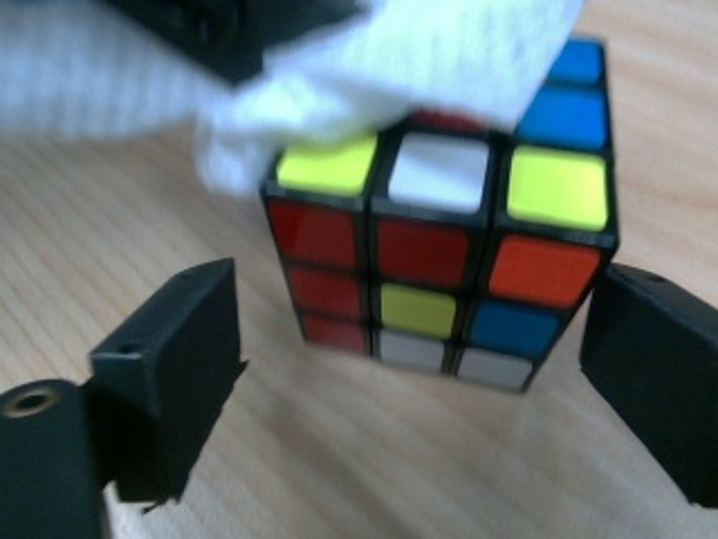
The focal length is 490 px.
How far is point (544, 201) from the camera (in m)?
0.067
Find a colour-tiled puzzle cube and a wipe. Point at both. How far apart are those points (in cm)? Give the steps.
Colour-tiled puzzle cube: at (445, 218), depth ≈ 6.7 cm
Wipe: at (50, 70), depth ≈ 7.3 cm
Gap in the image plane ≈ 6.3 cm
Depth gap = 7.3 - 6.7 = 0.6 cm
Straight-line distance = √(gap in the image plane² + depth gap²) = √(6.3² + 0.6²) = 6.3 cm
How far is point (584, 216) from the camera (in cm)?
6.5
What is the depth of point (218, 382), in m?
0.080
